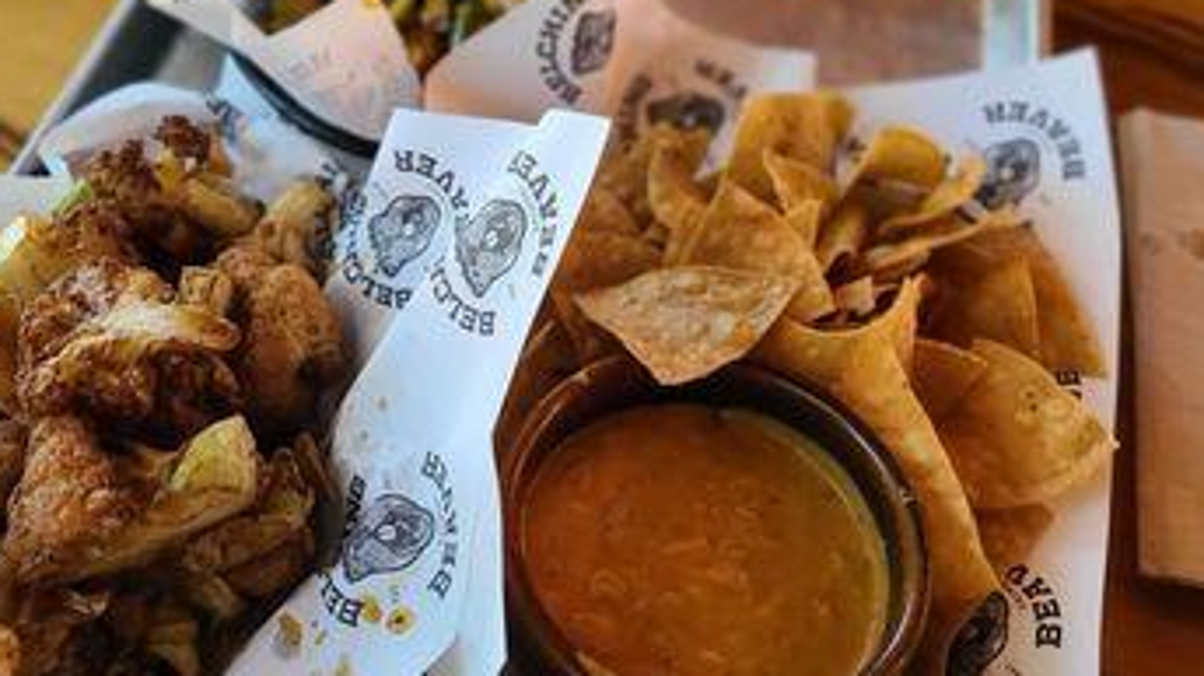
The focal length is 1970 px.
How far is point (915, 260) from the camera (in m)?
0.573
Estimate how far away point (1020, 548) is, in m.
0.539
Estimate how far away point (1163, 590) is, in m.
0.564
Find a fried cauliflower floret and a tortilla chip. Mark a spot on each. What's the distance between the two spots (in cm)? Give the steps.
Fried cauliflower floret: at (127, 355), depth: about 49.5 cm
Tortilla chip: at (908, 446), depth: about 52.9 cm
Gap across the image: about 20.7 cm
Depth gap = 52.9 - 49.5 = 3.4 cm
Distance = sqrt(gap across the image^2 + depth gap^2) = sqrt(20.7^2 + 3.4^2) = 21.0 cm
